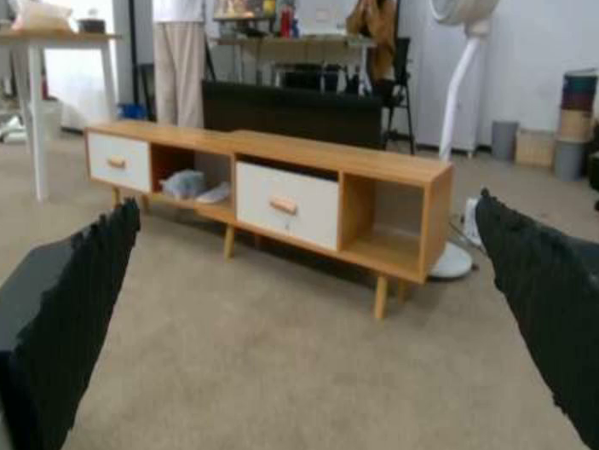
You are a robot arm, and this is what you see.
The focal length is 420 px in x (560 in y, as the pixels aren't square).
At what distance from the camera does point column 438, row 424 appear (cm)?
104.0

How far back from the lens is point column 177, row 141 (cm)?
182.5

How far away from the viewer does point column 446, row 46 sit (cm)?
409.4

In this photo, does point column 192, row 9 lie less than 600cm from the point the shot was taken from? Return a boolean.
True

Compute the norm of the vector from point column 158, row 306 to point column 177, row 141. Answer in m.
0.630

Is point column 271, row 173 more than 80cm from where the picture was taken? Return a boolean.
True

